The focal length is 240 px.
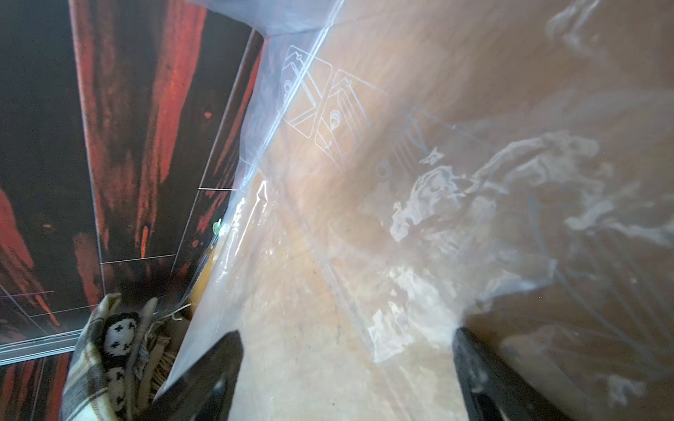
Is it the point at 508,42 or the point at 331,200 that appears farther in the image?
the point at 331,200

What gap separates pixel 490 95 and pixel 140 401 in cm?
62.5

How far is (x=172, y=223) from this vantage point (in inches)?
15.58

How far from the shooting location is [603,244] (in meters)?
0.069

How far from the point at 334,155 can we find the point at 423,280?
9.6 cm

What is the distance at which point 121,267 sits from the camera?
1.469ft

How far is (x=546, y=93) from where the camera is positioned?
81 millimetres

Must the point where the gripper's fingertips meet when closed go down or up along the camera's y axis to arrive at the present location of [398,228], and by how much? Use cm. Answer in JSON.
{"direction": "up", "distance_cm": 4.2}

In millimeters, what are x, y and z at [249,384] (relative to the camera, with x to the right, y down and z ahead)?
(-93, 171, 246)

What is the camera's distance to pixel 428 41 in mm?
116

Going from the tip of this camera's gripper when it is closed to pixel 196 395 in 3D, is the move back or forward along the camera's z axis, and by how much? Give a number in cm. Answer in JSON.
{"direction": "back", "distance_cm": 2.7}

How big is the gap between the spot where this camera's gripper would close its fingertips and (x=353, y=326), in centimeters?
4.9

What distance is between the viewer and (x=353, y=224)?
148 mm

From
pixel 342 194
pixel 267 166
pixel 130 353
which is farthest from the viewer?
pixel 130 353

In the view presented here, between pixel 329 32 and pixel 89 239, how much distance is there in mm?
444

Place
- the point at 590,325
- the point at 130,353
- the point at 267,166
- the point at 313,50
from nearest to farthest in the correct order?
the point at 590,325 < the point at 313,50 < the point at 267,166 < the point at 130,353

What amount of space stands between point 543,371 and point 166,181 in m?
0.391

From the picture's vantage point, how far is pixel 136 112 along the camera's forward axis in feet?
0.762

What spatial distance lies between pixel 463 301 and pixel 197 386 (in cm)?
9.7

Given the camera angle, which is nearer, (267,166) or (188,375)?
(188,375)

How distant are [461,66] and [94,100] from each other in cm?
29.5

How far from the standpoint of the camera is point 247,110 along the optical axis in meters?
0.274

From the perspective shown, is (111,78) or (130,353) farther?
(130,353)

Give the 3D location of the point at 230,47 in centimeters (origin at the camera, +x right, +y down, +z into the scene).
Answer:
(-9.9, -13.8, 21.5)

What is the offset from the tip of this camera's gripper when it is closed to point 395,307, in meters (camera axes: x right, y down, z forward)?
(0.028, -0.004, 0.025)

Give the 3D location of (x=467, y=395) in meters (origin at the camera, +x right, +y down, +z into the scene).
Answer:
(0.047, 0.063, 0.086)

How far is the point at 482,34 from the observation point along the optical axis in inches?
3.84
